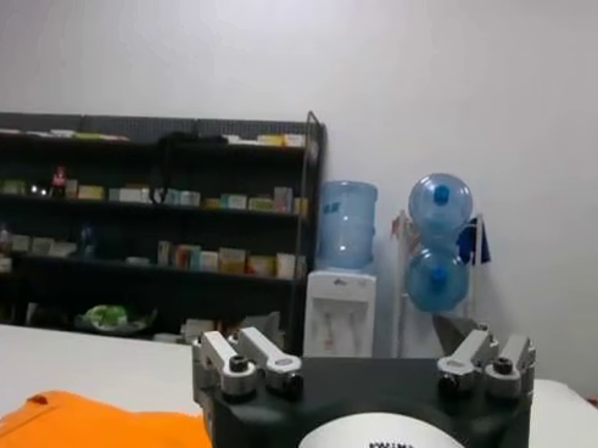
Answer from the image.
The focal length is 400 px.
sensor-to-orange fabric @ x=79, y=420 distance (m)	0.46
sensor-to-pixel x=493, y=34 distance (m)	1.98
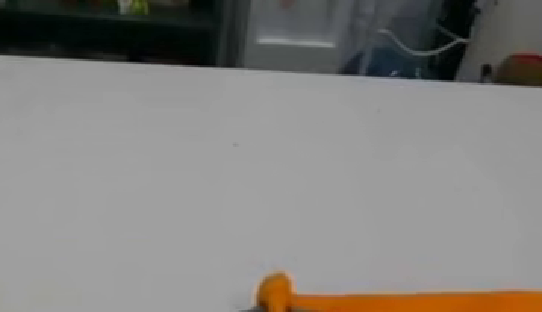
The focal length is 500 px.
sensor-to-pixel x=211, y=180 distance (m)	0.30
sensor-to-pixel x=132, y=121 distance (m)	0.34
